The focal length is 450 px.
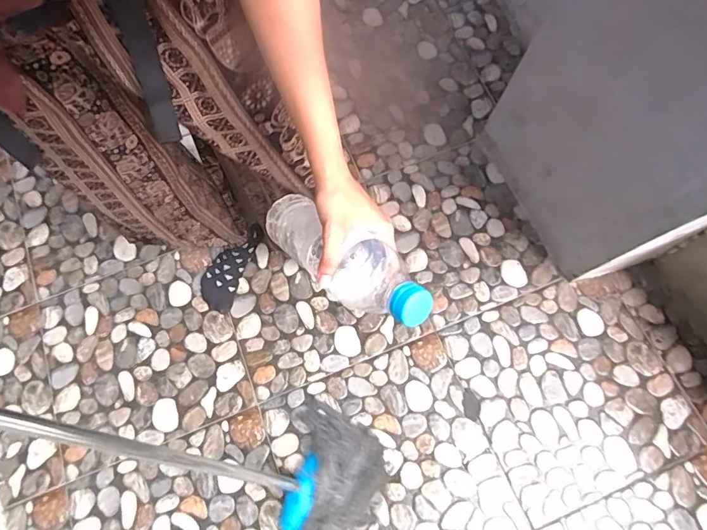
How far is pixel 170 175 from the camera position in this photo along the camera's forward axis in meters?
0.651

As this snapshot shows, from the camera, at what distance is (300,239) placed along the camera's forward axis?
449 mm

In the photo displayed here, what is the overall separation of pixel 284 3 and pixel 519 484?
860mm

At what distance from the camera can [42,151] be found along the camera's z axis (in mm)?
516

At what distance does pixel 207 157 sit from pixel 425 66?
719 millimetres

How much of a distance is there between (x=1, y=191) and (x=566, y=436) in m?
1.370

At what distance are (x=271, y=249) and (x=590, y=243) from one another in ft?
2.156

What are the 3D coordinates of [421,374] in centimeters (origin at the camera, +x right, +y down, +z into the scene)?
(13.8, 22.2, 91.4)

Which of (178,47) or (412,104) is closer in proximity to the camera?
(178,47)

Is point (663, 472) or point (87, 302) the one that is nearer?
point (663, 472)

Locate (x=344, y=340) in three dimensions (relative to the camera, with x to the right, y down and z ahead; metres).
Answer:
(-0.019, 0.159, 0.942)

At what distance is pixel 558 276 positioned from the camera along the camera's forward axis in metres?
0.993

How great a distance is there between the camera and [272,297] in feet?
3.218

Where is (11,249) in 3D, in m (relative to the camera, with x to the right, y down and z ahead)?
(-0.796, -0.036, 1.030)

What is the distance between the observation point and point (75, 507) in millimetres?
832

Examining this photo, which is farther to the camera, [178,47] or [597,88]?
[597,88]

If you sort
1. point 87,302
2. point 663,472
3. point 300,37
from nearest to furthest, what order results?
point 300,37 → point 663,472 → point 87,302

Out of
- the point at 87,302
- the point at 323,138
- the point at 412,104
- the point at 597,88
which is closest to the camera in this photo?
the point at 323,138

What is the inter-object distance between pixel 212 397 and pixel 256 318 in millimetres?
180

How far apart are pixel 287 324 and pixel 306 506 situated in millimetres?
346

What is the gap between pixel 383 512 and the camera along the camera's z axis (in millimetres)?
818

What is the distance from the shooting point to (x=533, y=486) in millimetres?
837

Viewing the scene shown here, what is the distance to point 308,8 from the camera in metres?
0.352
